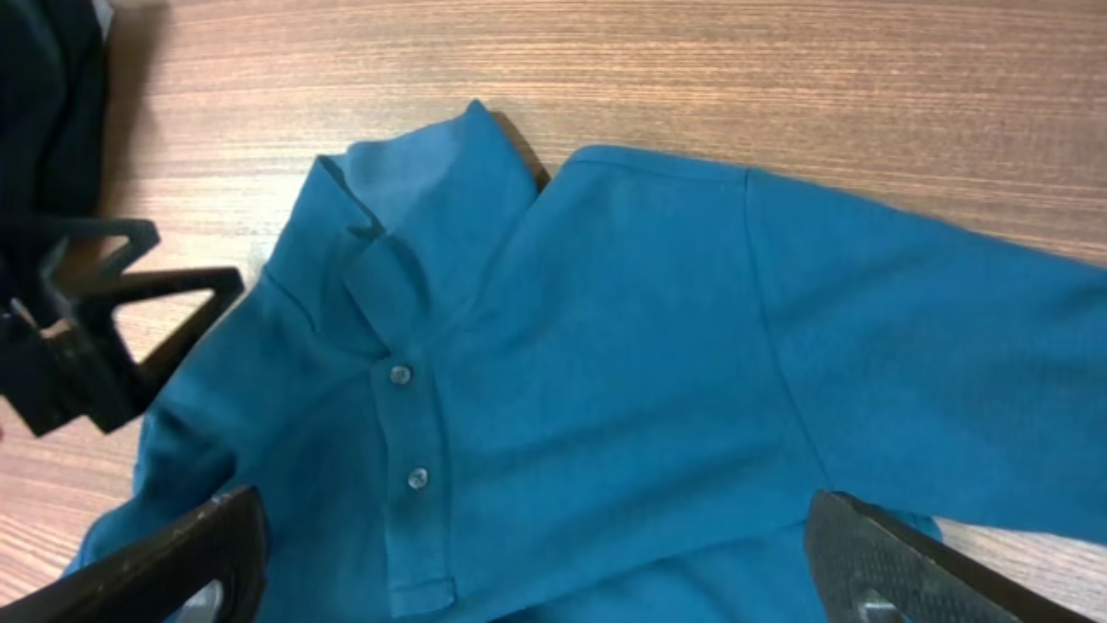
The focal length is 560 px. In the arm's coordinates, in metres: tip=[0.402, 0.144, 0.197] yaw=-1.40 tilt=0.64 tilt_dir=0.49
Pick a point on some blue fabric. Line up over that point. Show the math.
Blue fabric: at (704, 340)
Spot straight below the gripper: (637, 446)
Gap right in the image ≈ 0.034 m
Gap up in the image ≈ 0.053 m
Image right, in the arm's axes = (cos(yaw), sin(yaw)) = (cos(-1.40), sin(-1.40)) = (0.170, -0.985)
Image up, in the arm's axes = (-sin(yaw), cos(yaw)) = (0.985, 0.170)
Move = gap right × image right + gap up × image up = 0.034 × (0.170, -0.985) + 0.053 × (0.985, 0.170) = (0.058, -0.024) m
Goal = tip + move = (0.402, 0.144) + (0.058, -0.024) = (0.460, 0.120) m
Length of the move = √(0.058² + (-0.024)²) = 0.063 m
Already lined up (within 0.02 m)? 0.063 ≥ 0.02, so no
